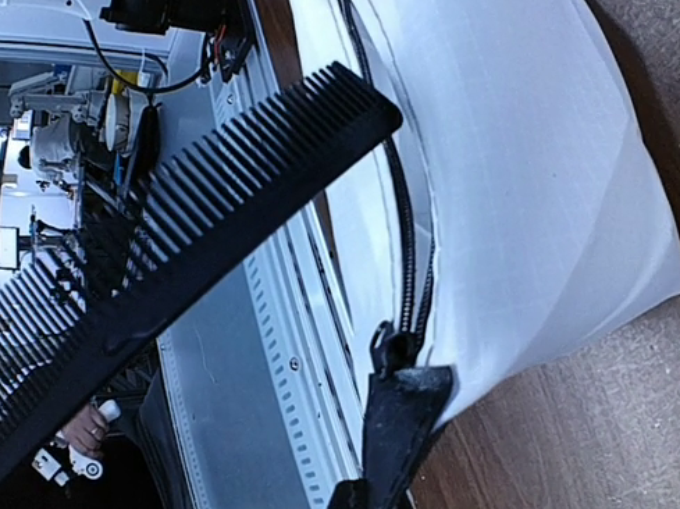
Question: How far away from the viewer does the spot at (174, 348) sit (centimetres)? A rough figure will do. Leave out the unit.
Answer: 68

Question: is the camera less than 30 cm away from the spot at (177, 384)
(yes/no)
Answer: No

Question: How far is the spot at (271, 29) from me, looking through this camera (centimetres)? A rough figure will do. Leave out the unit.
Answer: 40

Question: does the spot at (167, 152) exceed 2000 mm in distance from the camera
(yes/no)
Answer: No

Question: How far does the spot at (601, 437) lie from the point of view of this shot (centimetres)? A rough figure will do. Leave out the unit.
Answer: 16

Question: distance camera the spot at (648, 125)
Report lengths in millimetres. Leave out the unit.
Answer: 139

